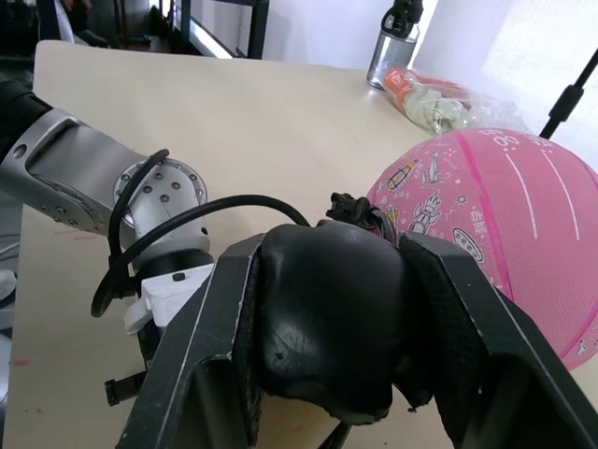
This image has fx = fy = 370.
i need the depth for the black handle at column 327, row 319
In centimeters, please.
6.7 cm

From where this photo was taken, how far away is point column 406, row 268, in centimeters?
7.8 cm

Is it the case that point column 220, row 305 is closer to the camera than point column 124, row 195? Yes or no?
Yes

Report the depth value at point column 37, row 427. In centimeters, please.
18.7 cm

Give an estimate of the distance between the black handle at column 327, row 319 and point column 239, row 187. In centimeters, please.
34.6 cm

Point column 145, row 356 and point column 239, row 187: which of them is farther from the lens?
Point column 239, row 187

Please determine how far apart point column 37, row 427 and point column 406, row 268 are. In centimeters, please.
21.8 cm

Would you say point column 515, row 136 lies more than 40 cm from where the camera is? Yes or no?
No

